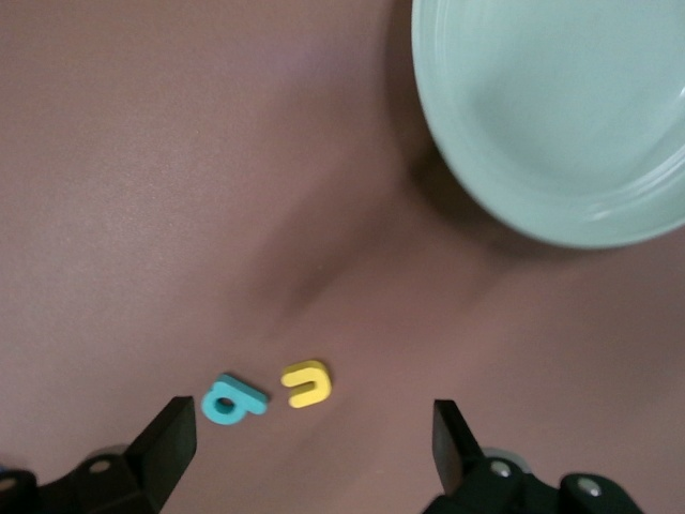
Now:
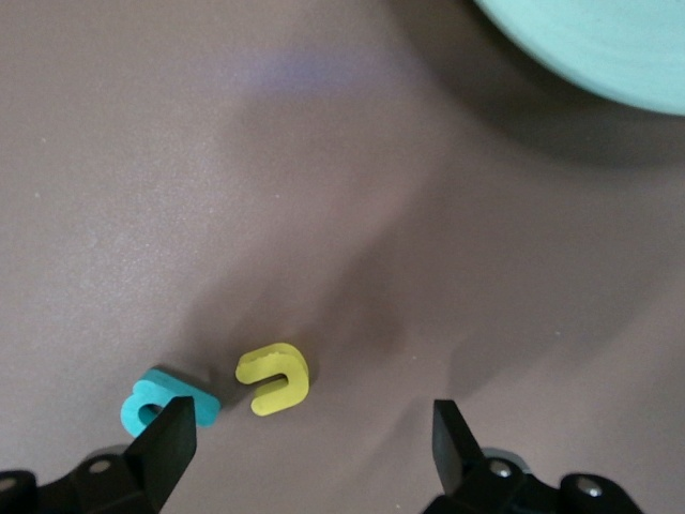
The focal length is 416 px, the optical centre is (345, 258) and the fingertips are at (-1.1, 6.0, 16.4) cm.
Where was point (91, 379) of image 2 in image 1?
[175, 379]
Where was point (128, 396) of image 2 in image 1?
[208, 392]
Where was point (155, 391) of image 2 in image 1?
[227, 389]
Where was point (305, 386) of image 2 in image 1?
[328, 389]
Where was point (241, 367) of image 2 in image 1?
[285, 376]
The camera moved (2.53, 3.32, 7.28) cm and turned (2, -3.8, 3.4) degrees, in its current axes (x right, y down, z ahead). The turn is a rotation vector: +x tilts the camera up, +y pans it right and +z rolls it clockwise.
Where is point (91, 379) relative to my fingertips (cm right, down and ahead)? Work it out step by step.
Match in image 1: (175, 379)
Lens distortion: small
Without the rotation = (175, 379) rotated by (-2, 3.8, -3.4) degrees = (212, 401)
Disparity in x = 212 - 91 = 121 px
Pixels from centre = 212 - 345 = -133 px
Depth = (focal length * move right - pixels from centre * move ahead) / disparity = (416 * 2.53 - (-133) * 7.28) / 121 = (1052.48 - (-968.24)) / 121 = 2020.72 / 121 = 16.7 cm
Right of the camera = (x - centre x) * depth / focal length = (91 - 345) * 16.7 / 416 = -10.2 cm
Down from the camera = (y - centre y) * depth / focal length = (379 - 258) * 16.7 / 416 = 4.9 cm
Offset = (right, down, depth) - fingertips = (-10.2, 4.9, 16.7) - (-1.1, 6.0, 16.4) = (-9.1, -1.1, 0.3) cm
If I closed now, would that point be between the fingertips? no
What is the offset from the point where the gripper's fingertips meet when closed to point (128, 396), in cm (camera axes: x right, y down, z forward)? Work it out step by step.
Match in image 1: (208, 392)
Lens distortion: small
Without the rotation = (208, 392) rotated by (-2, 3.8, -3.4) degrees = (245, 413)
Disparity in x = 245 - 128 = 117 px
Pixels from centre = 245 - 345 = -100 px
Depth = (focal length * move right - pixels from centre * move ahead) / disparity = (416 * 2.53 - (-100) * 7.28) / 117 = (1052.48 - (-728)) / 117 = 1780.48 / 117 = 15.2 cm
Right of the camera = (x - centre x) * depth / focal length = (128 - 345) * 15.2 / 416 = -7.9 cm
Down from the camera = (y - centre y) * depth / focal length = (396 - 258) * 15.2 / 416 = 5.0 cm
Offset = (right, down, depth) - fingertips = (-7.9, 5.0, 15.2) - (-1.1, 6.0, 16.4) = (-6.8, -1.0, -1.2) cm
If I closed now, would that point be between the fingertips? no
